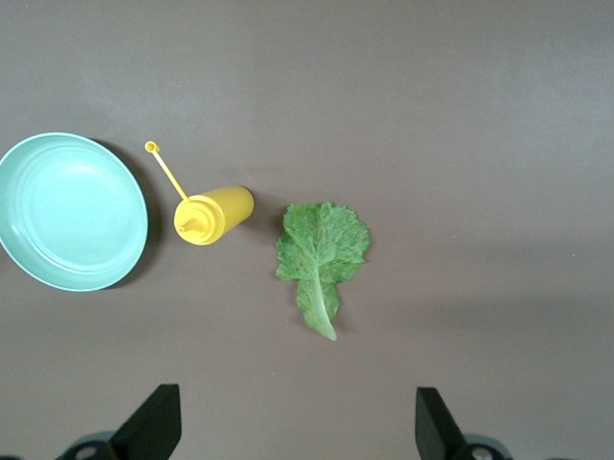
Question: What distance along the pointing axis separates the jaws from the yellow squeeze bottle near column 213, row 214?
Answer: Counting only the direction the gripper points, the yellow squeeze bottle near column 213, row 214 is ahead of the jaw tips by 0.211m.

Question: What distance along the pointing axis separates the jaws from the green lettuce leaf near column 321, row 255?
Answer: Counting only the direction the gripper points, the green lettuce leaf near column 321, row 255 is ahead of the jaw tips by 0.336m.

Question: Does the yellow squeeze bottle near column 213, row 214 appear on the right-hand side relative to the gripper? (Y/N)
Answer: N

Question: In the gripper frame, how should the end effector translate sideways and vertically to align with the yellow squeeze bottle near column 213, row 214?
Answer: The alignment correction needed for the yellow squeeze bottle near column 213, row 214 in the gripper's own frame is 0.092m to the left and 0.068m up.

